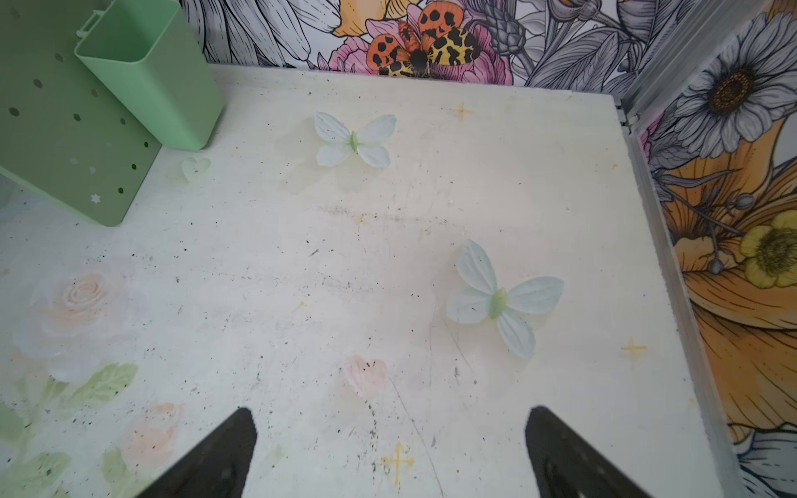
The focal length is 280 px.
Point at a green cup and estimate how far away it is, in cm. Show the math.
Pixel: (146, 78)
Opposite edges: (125, 106), (195, 39)
Span in pixels = √((195 - 125)² + (106 - 39)²) = 97 px
Real span ≈ 9.3 cm
Distance = focal length × real span / span in pixels = 280 × 9.3 / 97 = 26.8 cm
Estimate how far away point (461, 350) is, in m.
0.253
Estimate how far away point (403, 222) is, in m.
0.301
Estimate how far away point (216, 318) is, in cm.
26.2
